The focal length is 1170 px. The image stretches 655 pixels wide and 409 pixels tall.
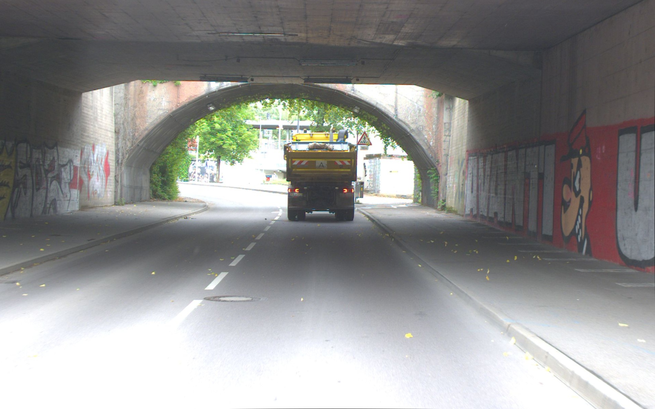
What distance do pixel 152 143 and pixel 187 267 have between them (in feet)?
105

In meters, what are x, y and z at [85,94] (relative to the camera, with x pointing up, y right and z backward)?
(3.64, -8.34, -40.58)

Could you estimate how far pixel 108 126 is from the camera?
46625mm

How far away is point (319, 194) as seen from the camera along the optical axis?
42319 millimetres

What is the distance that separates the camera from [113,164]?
157 ft

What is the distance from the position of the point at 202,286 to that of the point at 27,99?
17.5m

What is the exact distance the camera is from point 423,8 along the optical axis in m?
21.1

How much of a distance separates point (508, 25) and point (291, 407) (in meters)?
16.6

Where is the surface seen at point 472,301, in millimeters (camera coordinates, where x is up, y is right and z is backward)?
(-1350, 1966, -15628)

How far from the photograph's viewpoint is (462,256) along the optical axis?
23.4 metres

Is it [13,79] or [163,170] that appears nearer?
[13,79]

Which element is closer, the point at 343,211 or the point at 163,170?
the point at 343,211

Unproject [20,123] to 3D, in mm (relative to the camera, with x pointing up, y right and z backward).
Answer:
(2128, -8438, -32384)

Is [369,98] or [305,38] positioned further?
[369,98]

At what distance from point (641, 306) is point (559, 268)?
20.4 ft

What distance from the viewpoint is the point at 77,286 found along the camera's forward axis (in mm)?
17123

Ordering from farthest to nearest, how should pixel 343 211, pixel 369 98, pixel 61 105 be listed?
pixel 369 98, pixel 343 211, pixel 61 105

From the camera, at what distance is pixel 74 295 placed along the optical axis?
1582 cm

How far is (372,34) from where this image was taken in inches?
1002

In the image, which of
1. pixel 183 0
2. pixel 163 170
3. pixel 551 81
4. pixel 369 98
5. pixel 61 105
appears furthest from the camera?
pixel 163 170

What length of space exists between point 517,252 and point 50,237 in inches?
418

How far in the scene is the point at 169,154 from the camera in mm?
59001

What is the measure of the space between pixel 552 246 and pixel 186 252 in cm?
877
